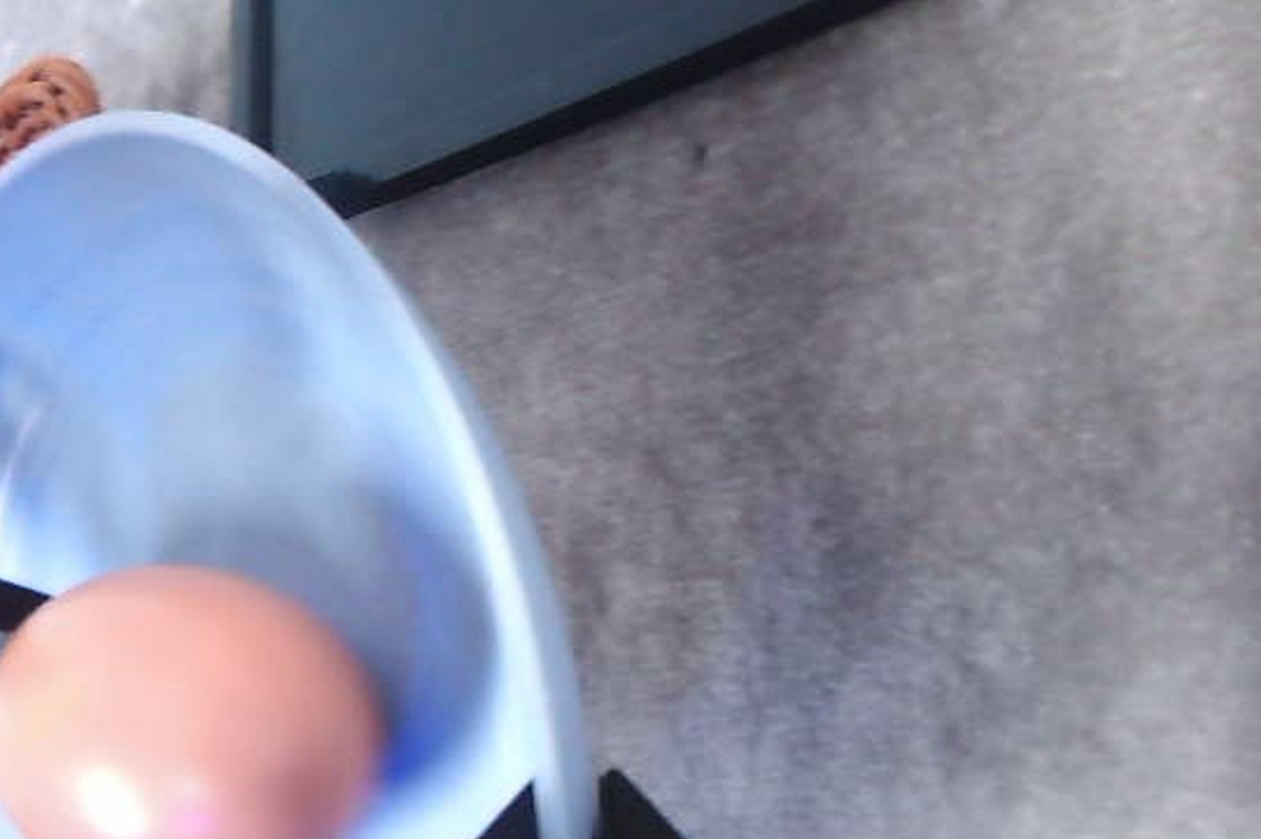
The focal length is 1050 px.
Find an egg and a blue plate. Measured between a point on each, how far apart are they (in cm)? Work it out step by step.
Egg: at (185, 728), depth ≈ 13.6 cm
Blue plate: at (159, 360), depth ≈ 17.8 cm
Offset in the image plane ≈ 5.8 cm
Depth offset = 17.8 − 13.6 = 4.2 cm
Straight-line distance = √(offset in the image plane² + depth offset²) = √(5.8² + 4.2²) = 7.2 cm
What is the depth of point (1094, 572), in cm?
16.0
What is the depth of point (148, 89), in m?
0.369
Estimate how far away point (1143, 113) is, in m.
0.157
